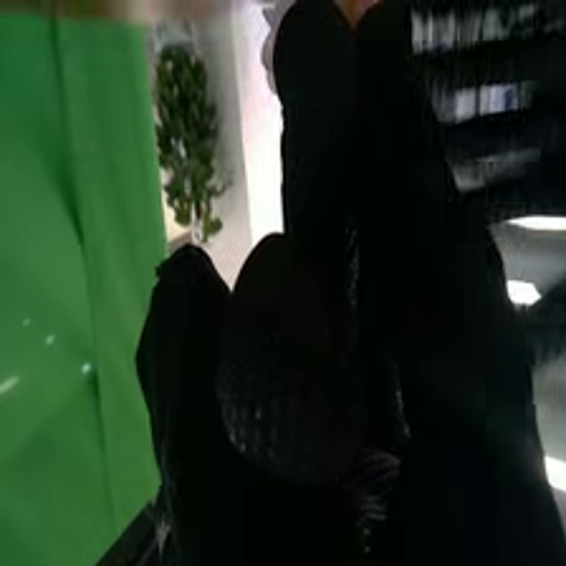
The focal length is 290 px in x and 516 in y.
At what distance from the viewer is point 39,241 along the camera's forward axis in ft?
3.278

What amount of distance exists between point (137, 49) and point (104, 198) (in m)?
0.407

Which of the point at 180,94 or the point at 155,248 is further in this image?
the point at 180,94

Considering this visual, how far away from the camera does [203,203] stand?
2613 mm

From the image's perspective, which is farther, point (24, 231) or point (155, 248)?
point (155, 248)

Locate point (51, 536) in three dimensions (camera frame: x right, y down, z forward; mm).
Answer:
(-884, 544, 1070)

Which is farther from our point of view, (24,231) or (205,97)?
(205,97)

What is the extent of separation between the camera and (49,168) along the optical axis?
3.330 feet

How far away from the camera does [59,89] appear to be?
1.030m

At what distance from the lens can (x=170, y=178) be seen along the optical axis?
8.117 feet

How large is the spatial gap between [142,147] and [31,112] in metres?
0.379

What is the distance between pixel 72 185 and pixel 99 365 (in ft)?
1.350

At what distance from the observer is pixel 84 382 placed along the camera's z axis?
1131 millimetres

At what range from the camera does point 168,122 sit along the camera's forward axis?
2.380 metres

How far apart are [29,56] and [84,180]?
0.265 meters

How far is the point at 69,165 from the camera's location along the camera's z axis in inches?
41.86

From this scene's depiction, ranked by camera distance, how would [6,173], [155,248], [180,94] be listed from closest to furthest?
[6,173], [155,248], [180,94]

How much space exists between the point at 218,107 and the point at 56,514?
1.866 metres

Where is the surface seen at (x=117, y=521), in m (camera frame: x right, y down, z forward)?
(-0.752, 0.606, 1.265)

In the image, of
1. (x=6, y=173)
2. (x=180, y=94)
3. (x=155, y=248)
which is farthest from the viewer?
(x=180, y=94)

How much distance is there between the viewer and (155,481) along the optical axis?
138.2 centimetres

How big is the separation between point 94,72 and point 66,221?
0.348m

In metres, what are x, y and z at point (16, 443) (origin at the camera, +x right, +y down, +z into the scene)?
(-0.926, 0.314, 0.975)
